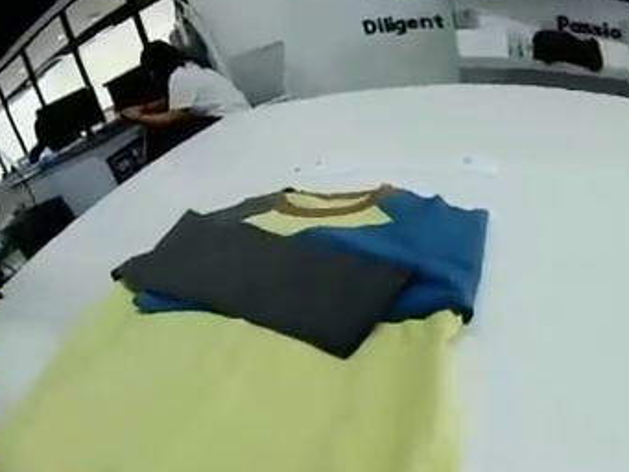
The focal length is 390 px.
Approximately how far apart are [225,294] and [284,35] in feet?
7.96

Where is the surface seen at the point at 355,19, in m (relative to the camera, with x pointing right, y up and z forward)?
(0.283, 1.484, 2.334)

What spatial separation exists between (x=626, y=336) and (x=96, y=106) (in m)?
3.30

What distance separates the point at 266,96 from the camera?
2180 mm

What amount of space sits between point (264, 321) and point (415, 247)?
0.433ft

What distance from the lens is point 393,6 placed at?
2213 mm

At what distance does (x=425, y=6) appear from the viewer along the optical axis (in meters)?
2.15

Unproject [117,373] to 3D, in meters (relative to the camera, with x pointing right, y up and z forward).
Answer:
(-0.154, -0.101, 0.260)

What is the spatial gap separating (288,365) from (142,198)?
534mm

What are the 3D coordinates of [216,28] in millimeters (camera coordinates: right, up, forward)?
(-610, 1419, 2283)

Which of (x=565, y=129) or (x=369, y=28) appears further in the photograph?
(x=369, y=28)

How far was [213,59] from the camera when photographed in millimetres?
2326

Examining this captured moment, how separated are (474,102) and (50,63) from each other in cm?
488.4

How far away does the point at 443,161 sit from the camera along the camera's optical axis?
0.47 metres

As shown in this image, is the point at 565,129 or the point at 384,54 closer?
the point at 565,129

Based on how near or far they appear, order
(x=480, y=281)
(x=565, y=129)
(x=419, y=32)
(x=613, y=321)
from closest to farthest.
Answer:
(x=613, y=321)
(x=480, y=281)
(x=565, y=129)
(x=419, y=32)

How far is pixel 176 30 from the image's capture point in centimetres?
229.9

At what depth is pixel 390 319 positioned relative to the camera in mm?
247

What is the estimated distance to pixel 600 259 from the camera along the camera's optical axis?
0.837 ft

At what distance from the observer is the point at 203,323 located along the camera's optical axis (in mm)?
289

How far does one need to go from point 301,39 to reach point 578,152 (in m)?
2.44

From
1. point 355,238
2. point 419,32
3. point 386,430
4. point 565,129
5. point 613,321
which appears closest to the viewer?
point 386,430

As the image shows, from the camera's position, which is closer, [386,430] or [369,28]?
[386,430]
